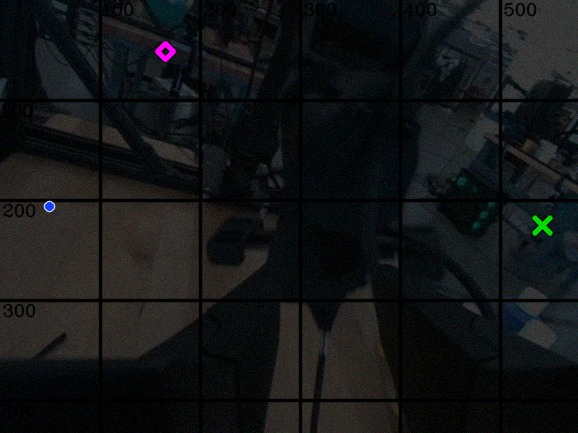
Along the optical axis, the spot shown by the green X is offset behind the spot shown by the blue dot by 275 cm.
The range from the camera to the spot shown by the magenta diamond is 167 cm.
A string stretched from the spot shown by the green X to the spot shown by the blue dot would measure 371 cm.
